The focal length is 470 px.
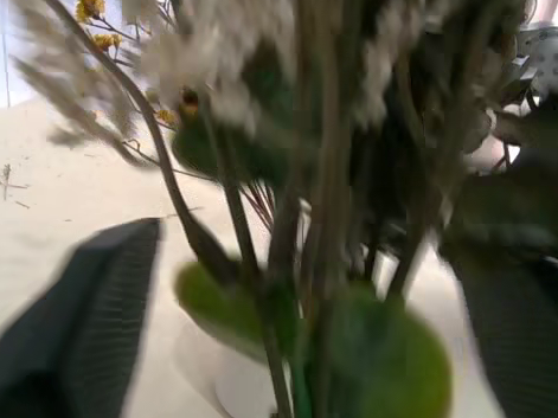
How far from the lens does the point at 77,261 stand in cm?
7.4

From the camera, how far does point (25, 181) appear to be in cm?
51.5

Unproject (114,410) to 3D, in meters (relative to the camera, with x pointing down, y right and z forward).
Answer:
(0.032, -0.026, 0.074)

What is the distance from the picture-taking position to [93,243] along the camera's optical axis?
0.260ft

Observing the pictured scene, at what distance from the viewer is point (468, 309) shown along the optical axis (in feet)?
0.31

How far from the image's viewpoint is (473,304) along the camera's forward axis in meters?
0.09

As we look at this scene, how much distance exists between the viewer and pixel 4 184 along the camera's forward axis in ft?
1.65

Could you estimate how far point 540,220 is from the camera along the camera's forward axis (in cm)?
8.2

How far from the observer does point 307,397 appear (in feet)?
0.33

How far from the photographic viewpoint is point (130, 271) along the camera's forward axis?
0.08 m
